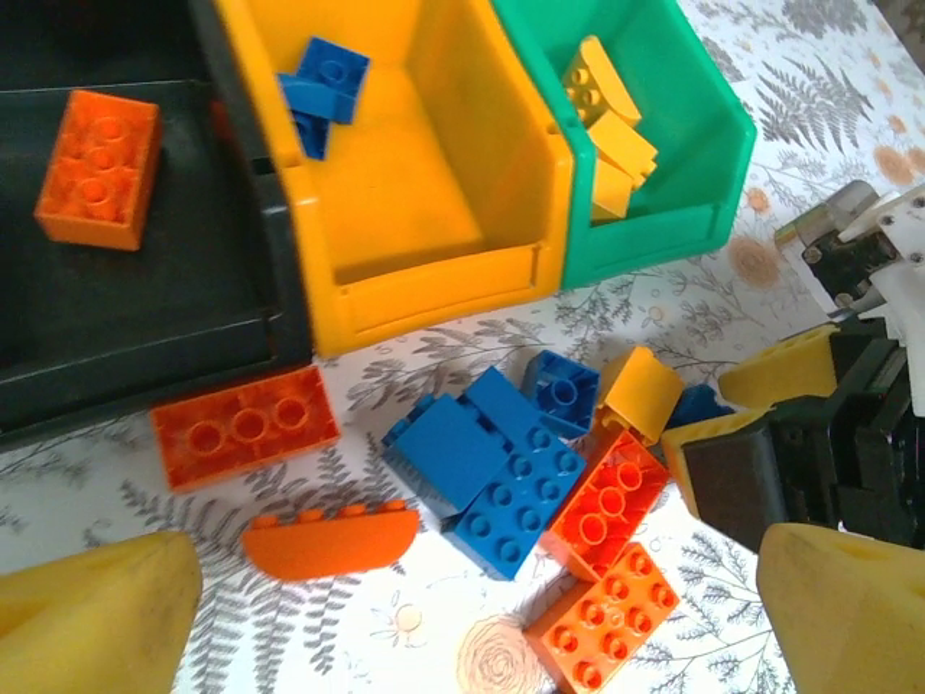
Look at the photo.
the blue brick at [560, 386] measured width: 0.035 metres
the green bin at [698, 126] ↔ the yellow brick at [622, 145] distance: 0.042 metres
closer to camera (the blue brick at [560, 386] vs the yellow brick at [622, 145]): The blue brick
